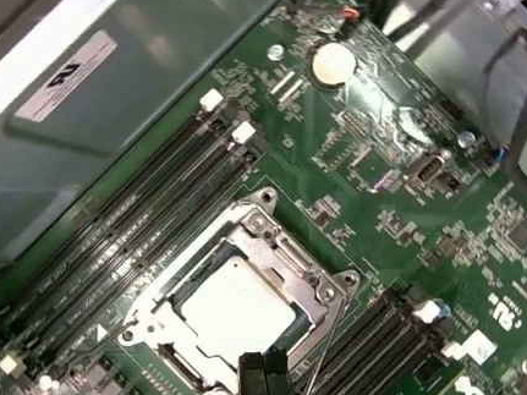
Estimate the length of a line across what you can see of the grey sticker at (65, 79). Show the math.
Real size ≈ 3.0 cm
Endpoints: (25, 119), (109, 37)
Size in the image = √((109 - 25)² + (119 - 37)²) = 117 px
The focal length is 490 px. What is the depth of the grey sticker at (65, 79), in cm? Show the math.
Distance = focal length × real size / size in the image = 490 × 3.0 / 117 = 12.6 cm
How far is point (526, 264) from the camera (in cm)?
23.0
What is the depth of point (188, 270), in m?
0.229
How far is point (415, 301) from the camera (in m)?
0.214
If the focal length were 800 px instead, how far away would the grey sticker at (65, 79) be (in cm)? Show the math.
Distance = focal length × real size / size in the image = 800 × 3.0 / 117 = 20.5 cm
